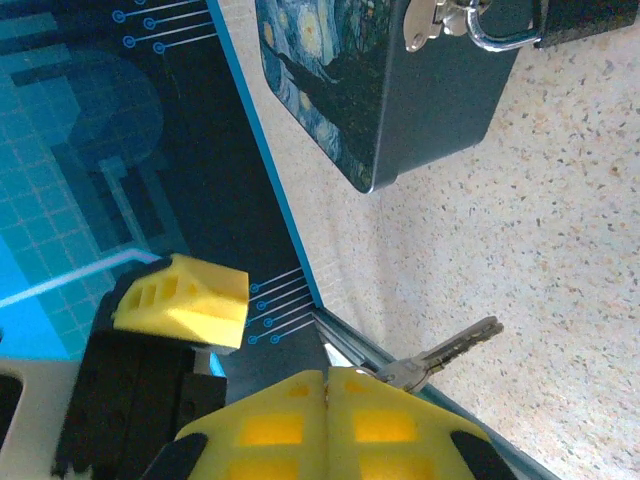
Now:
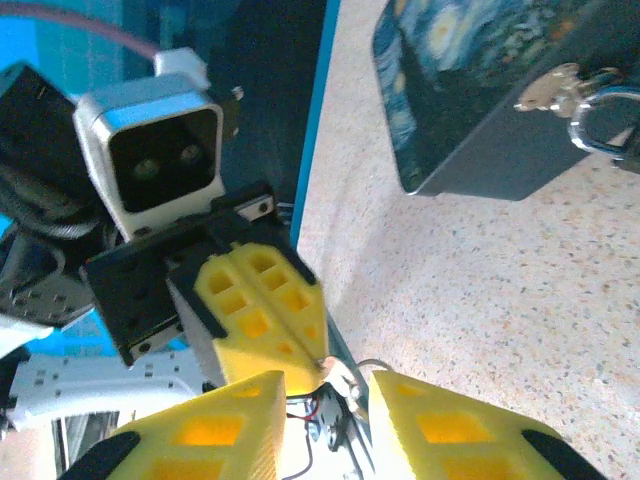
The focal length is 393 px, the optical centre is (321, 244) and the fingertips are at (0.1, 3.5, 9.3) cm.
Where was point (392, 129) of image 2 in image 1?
[322, 145]
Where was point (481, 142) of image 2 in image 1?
[398, 103]
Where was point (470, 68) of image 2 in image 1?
[347, 44]
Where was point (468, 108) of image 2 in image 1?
[366, 80]
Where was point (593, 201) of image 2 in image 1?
[547, 97]
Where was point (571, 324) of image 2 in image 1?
[606, 228]
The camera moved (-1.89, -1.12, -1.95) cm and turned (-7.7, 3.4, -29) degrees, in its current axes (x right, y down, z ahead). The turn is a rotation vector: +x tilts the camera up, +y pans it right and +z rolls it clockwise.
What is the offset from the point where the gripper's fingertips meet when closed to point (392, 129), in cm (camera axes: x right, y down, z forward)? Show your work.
In image 1: (322, 145)
Lens distortion: small
With the camera's turn undone = (322, 145) rotated by (7.7, -3.4, 29) degrees = (362, 97)
Disparity in y = 97 - 129 = -32 px
Pixels from centre = 97 - 244 = -147 px
Depth = (focal length * move down - pixels from centre * move ahead) / disparity = (393 * (-1.12) - (-147) * (-1.95)) / (-32) = (-440.16 - 286.65) / (-32) = -726.81 / (-32) = 22.7 cm
Right of the camera = (x - centre x) * depth / focal length = (392 - 321) * 22.7 / 393 = 4.1 cm
Down from the camera = (y - centre y) * depth / focal length = (129 - 244) * 22.7 / 393 = -6.6 cm
From the fingertips = (right, down, depth) - fingertips = (4.1, -6.6, 22.7) - (0.1, 3.5, 9.3) = (4.0, -10.1, 13.4) cm
Between the fingers? no
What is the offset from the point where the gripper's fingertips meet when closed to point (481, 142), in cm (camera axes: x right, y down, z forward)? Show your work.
In image 1: (398, 103)
Lens distortion: small
With the camera's turn undone = (398, 103) rotated by (7.7, -3.4, 29) degrees = (452, 98)
Disparity in y = 98 - 142 = -44 px
Pixels from centre = 98 - 244 = -146 px
Depth = (focal length * move down - pixels from centre * move ahead) / disparity = (393 * (-1.12) - (-146) * (-1.95)) / (-44) = (-440.16 - 284.7) / (-44) = -724.86 / (-44) = 16.5 cm
Right of the camera = (x - centre x) * depth / focal length = (481 - 321) * 16.5 / 393 = 6.7 cm
Down from the camera = (y - centre y) * depth / focal length = (142 - 244) * 16.5 / 393 = -4.3 cm
From the fingertips = (right, down, depth) - fingertips = (6.7, -4.3, 16.5) - (0.1, 3.5, 9.3) = (6.6, -7.8, 7.2) cm
Between the fingers? no
